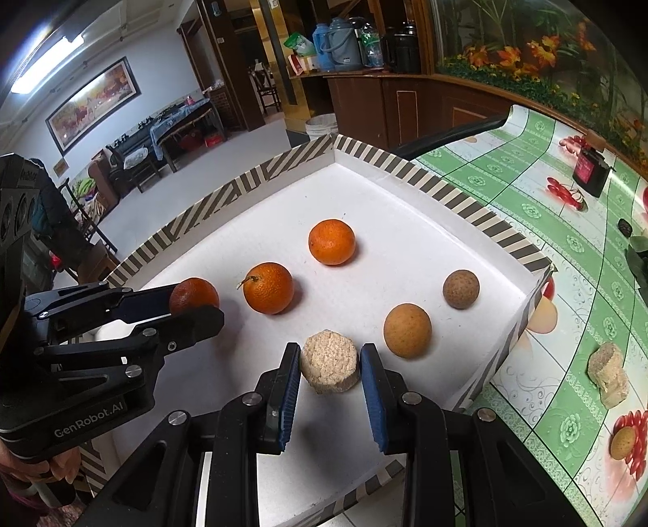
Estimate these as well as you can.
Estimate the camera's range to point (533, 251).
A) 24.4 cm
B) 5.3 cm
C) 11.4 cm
C
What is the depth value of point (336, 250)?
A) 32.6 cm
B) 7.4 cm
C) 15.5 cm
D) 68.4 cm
C
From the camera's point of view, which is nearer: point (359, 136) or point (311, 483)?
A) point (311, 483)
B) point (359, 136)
A
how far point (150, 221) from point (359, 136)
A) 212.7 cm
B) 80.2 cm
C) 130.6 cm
A
